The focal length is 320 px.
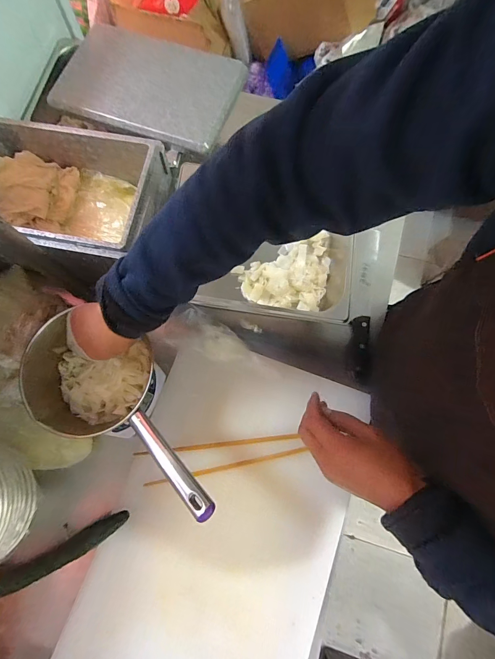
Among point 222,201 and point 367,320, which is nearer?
point 222,201

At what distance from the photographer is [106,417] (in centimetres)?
50.0

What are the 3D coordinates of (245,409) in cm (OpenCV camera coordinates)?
(-0.5, 13.9, 56.9)

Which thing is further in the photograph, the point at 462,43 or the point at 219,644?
the point at 219,644

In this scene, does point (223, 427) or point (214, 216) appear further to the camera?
point (223, 427)

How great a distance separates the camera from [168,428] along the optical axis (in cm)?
53.4

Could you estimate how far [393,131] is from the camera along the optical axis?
214mm

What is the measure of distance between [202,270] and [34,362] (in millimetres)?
332

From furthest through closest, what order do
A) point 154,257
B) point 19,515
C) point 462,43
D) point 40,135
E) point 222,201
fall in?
1. point 40,135
2. point 19,515
3. point 154,257
4. point 222,201
5. point 462,43

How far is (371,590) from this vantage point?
1210mm

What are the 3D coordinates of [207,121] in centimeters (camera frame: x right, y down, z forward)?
(-7.4, -38.5, 58.9)

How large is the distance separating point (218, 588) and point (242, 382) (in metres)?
0.315

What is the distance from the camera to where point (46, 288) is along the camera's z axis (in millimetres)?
600

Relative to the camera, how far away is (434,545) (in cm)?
31.0

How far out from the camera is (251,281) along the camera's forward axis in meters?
0.632

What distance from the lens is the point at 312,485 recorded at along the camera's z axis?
0.549 meters

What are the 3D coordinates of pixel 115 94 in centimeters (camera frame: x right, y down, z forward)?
(-24.8, -44.5, 58.9)

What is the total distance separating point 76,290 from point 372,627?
1454 mm

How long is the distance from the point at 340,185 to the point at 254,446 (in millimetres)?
433

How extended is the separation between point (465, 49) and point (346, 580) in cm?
149.2

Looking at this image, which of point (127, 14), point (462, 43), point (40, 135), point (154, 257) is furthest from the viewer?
point (127, 14)

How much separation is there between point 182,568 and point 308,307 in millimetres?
482

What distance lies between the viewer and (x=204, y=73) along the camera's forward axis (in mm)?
607
